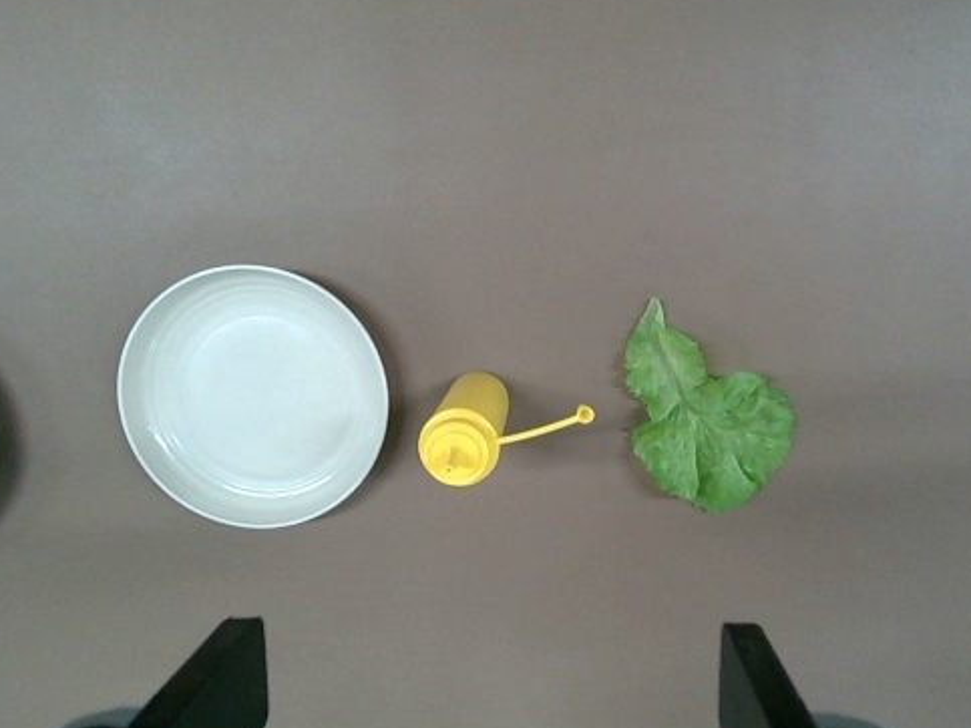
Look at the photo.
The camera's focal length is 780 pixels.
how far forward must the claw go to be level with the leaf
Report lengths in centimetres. 42.0 cm.
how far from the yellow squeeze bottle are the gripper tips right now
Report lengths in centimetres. 28.8 cm.
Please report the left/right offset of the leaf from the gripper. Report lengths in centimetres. 13.8 cm to the right.
